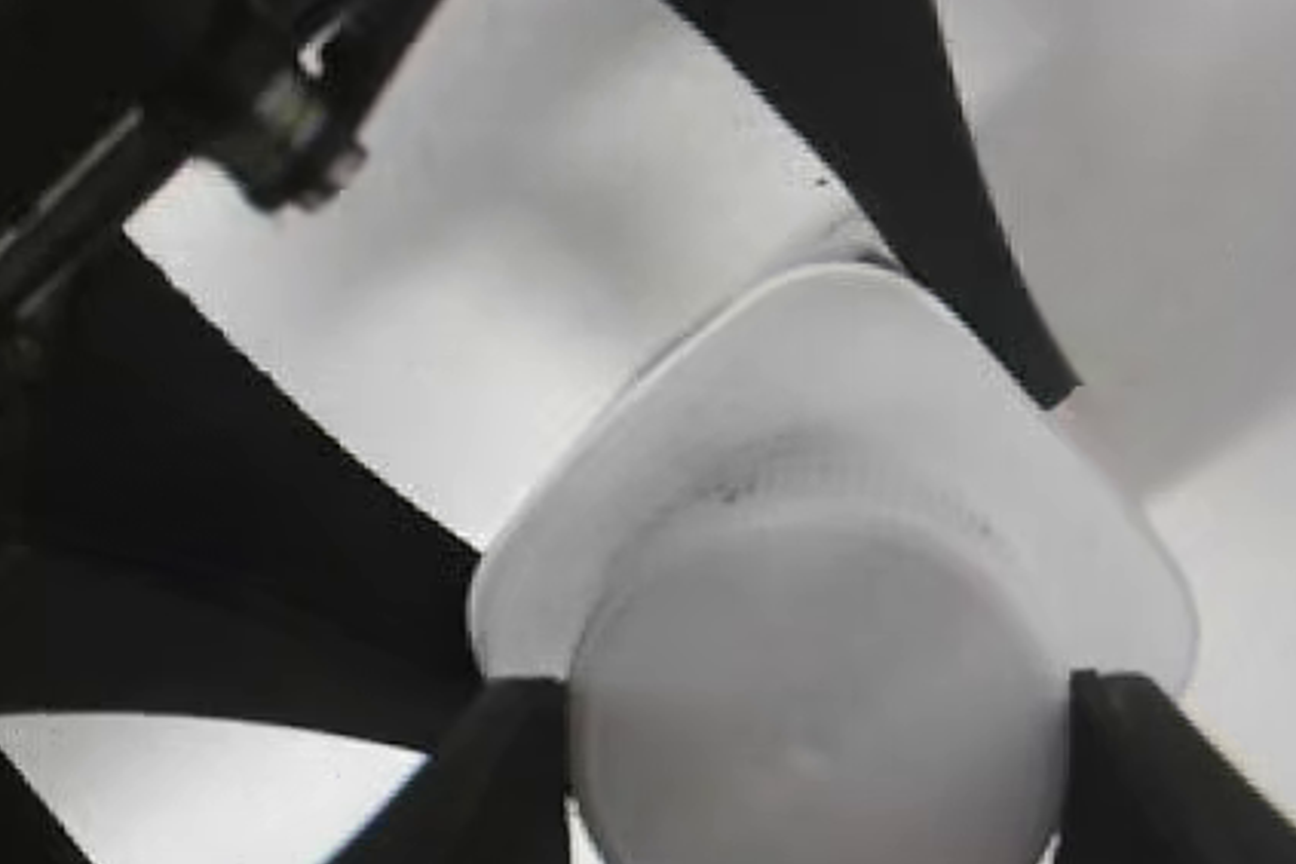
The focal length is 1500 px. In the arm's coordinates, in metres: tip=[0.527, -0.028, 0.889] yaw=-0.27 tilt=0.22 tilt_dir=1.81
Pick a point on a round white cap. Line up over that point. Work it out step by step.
Round white cap: at (807, 742)
Going straight down, the gripper lands at: (823, 792)
Error right in the image ≈ -0.001 m
Error up in the image ≈ 0.006 m
Image right, in the arm's axes = (cos(yaw), sin(yaw)) = (cos(-0.27), sin(-0.27)) = (0.964, -0.267)
Image up, in the arm's axes = (-sin(yaw), cos(yaw)) = (0.267, 0.964)
Move = error right × image right + error up × image up = -0.001 × (0.964, -0.267) + 0.006 × (0.267, 0.964) = (0.001, 0.006) m
New position = tip + move = (0.527, -0.028) + (0.001, 0.006) = (0.528, -0.022) m
Length of the move = √(0.001² + 0.006²) = 0.006 m
Lined up to begin with (within 0.02 m)? 0.006 < 0.02, so yes
